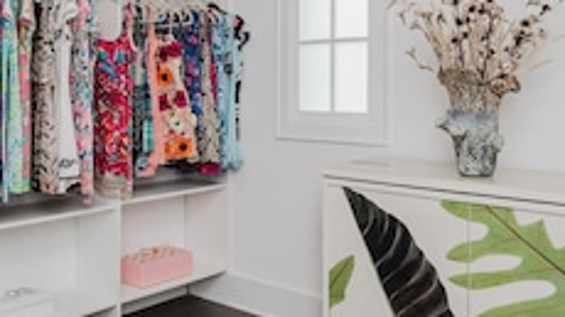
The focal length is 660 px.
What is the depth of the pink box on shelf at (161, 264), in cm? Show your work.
Endpoints: (120, 273), (193, 258)
Physical size ≈ 38.7 cm
Apparent size = √((193 - 120)² + (273 - 258)²) = 75 px
Depth = focal length × physical size / apparent size = 660 × 38.7 / 75 = 340.6 cm
